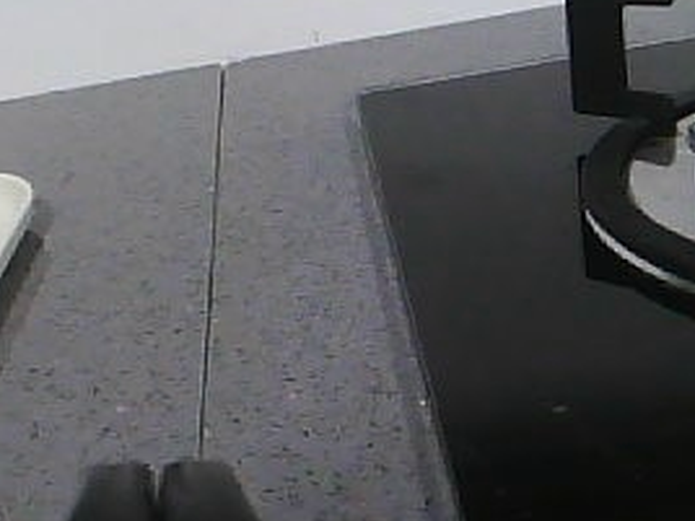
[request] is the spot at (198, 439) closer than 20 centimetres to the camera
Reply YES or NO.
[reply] NO
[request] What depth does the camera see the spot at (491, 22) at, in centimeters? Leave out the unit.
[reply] 63.9
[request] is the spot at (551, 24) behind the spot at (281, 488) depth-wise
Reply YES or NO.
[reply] YES
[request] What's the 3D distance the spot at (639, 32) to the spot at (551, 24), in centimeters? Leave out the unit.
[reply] 4.5
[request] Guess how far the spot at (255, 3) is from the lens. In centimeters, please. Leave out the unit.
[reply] 63.7
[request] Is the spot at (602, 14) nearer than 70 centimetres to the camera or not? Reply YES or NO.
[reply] YES
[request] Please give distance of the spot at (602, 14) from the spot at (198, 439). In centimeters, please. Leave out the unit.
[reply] 20.6
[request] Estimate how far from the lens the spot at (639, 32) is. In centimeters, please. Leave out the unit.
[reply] 58.9
